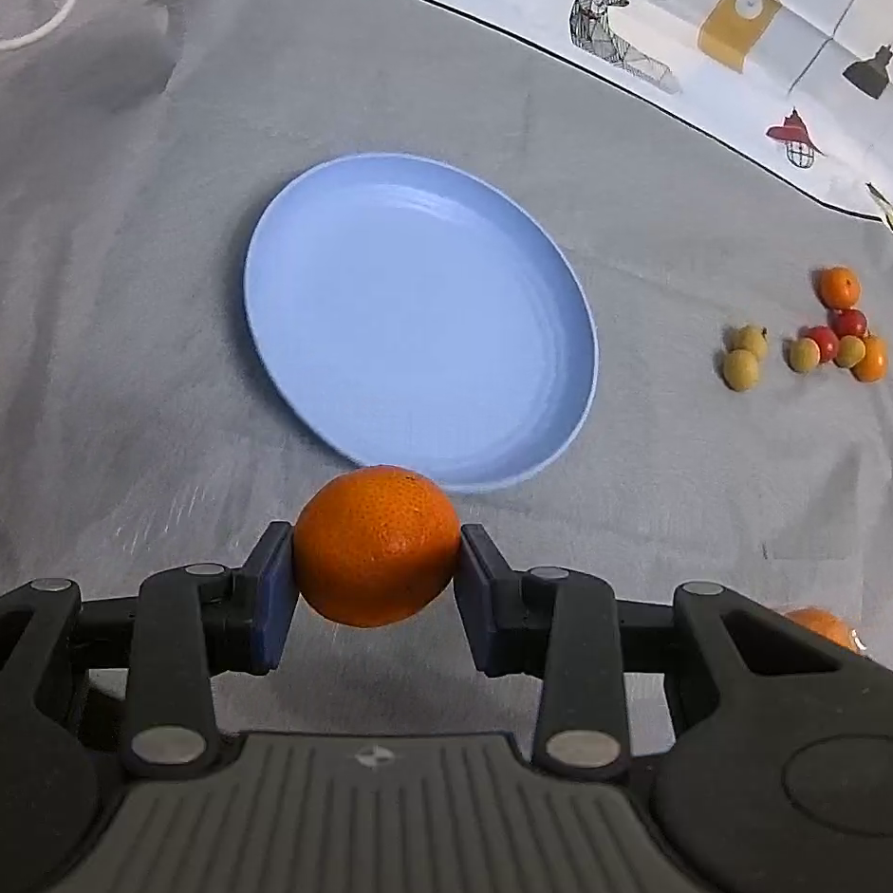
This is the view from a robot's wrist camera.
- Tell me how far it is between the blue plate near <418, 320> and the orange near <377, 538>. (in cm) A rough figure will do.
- 25 cm
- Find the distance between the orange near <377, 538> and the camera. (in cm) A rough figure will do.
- 13 cm
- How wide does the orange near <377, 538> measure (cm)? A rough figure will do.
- 3 cm
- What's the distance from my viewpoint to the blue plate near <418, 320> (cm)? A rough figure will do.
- 37 cm
